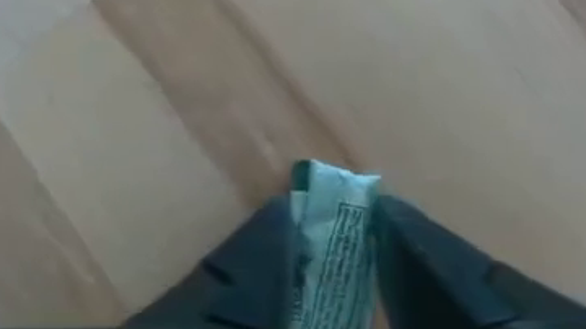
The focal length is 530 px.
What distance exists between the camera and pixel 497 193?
10.8 cm

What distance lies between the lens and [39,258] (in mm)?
109

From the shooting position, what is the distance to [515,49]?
0.357 ft

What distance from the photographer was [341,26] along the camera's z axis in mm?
109

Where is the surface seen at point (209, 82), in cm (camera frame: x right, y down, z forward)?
(-1.7, -1.7, 11.0)

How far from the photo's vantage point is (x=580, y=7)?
0.11 meters

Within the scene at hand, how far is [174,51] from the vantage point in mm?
110

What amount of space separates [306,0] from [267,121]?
0.087 feet

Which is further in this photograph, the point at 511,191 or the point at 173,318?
the point at 511,191

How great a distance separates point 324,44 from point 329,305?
0.05 meters

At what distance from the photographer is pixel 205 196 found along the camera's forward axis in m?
0.11

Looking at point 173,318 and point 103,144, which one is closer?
point 173,318

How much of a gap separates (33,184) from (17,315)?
26 mm

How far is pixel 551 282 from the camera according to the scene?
107 mm

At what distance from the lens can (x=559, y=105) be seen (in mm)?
108

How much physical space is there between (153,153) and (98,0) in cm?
3.5

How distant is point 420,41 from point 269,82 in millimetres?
32

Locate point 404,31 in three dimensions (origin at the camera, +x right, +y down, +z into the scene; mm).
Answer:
(23, -28, 109)

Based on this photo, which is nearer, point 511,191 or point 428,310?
point 428,310

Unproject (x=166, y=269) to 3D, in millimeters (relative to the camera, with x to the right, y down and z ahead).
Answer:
(-25, 21, 109)

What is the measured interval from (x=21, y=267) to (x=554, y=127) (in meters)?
0.11
